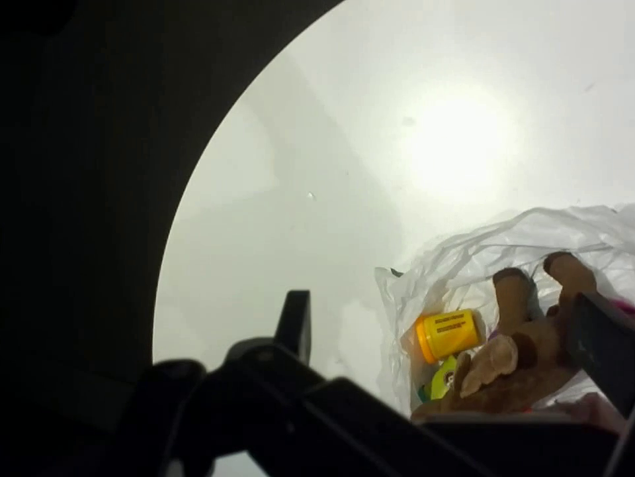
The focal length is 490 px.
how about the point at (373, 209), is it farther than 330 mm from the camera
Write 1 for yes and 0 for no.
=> 1
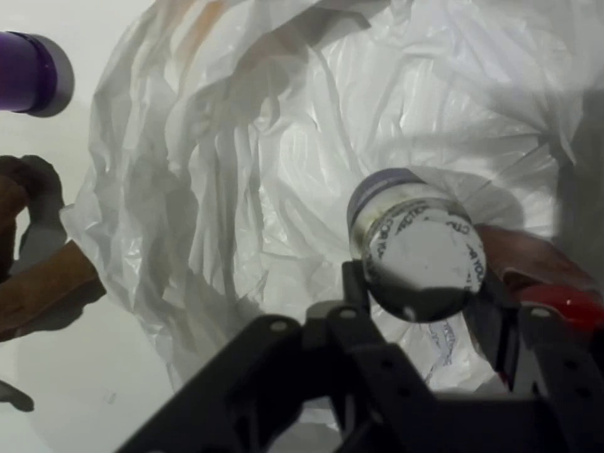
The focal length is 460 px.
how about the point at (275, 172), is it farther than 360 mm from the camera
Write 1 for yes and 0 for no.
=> 0
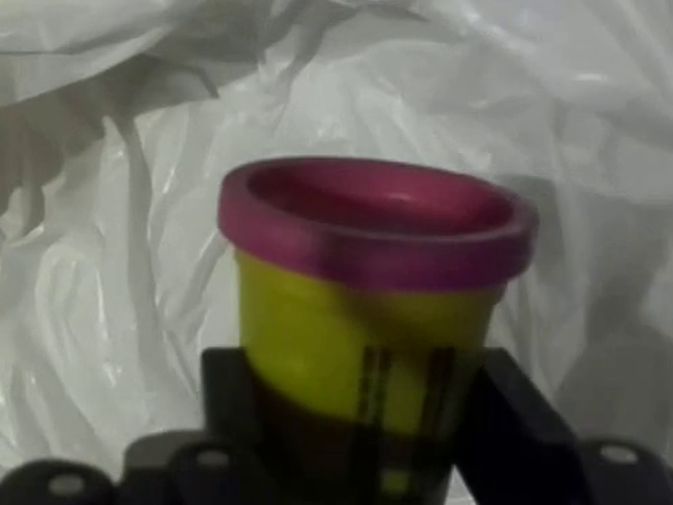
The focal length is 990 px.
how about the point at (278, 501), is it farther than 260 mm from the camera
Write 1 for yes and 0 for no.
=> 0
